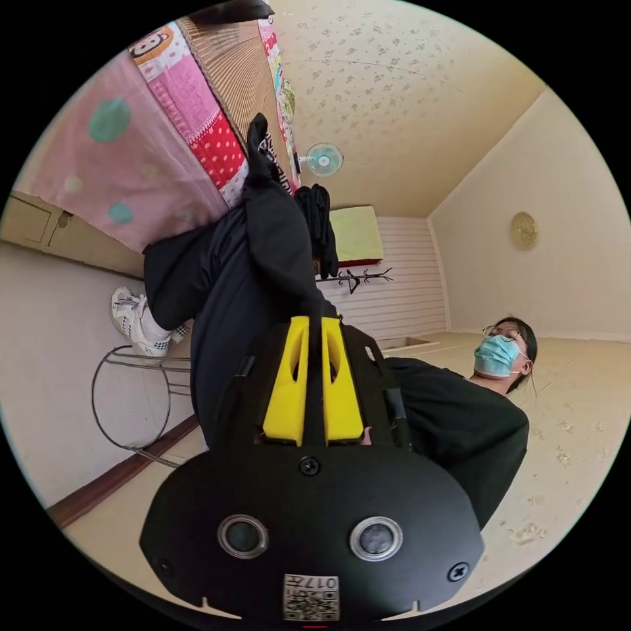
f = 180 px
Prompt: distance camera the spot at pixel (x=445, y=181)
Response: 2.27 metres

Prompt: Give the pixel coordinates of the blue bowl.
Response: This image doesn't seem to have a blue bowl in it.

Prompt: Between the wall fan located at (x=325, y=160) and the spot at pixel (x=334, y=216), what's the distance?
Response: 1.48 metres

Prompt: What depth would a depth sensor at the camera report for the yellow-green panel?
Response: 3.22 metres

